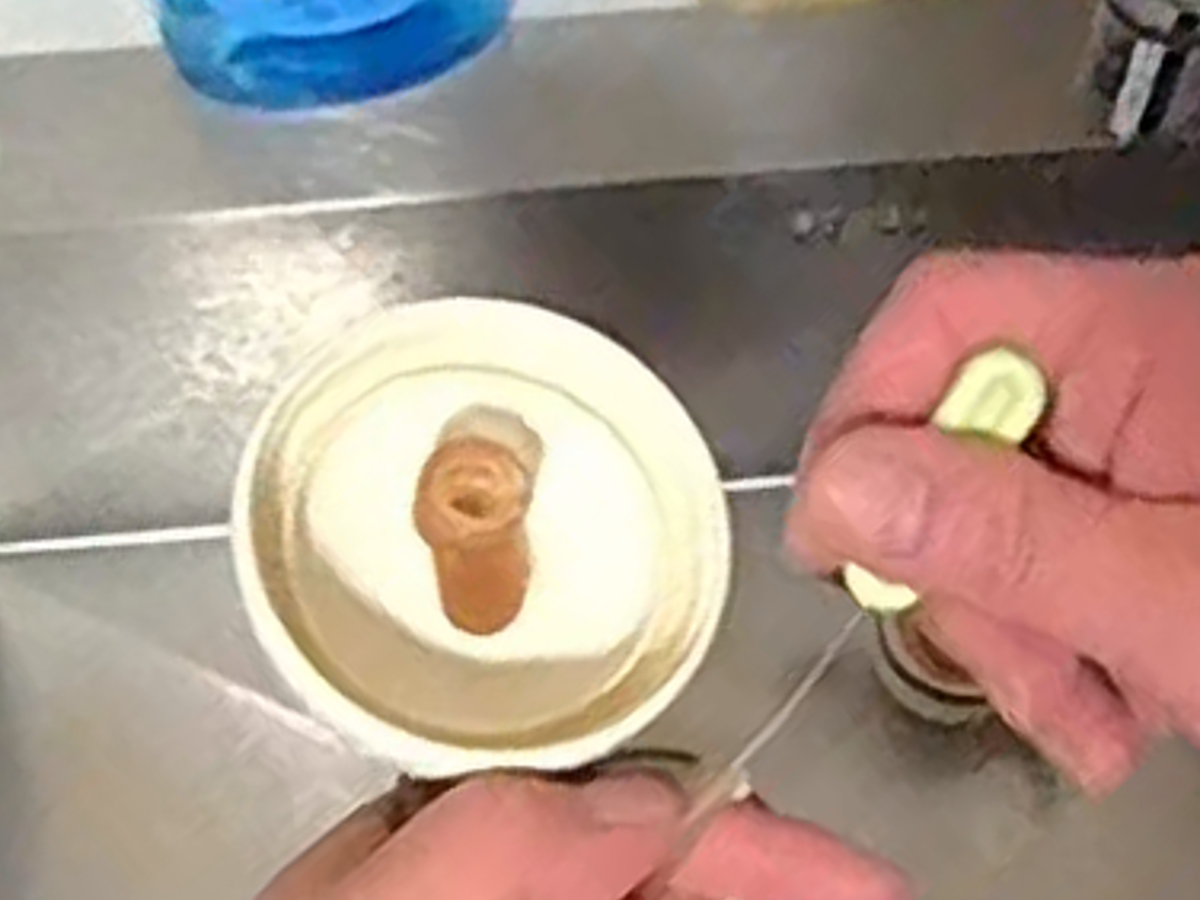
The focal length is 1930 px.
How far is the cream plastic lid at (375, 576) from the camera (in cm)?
32.1
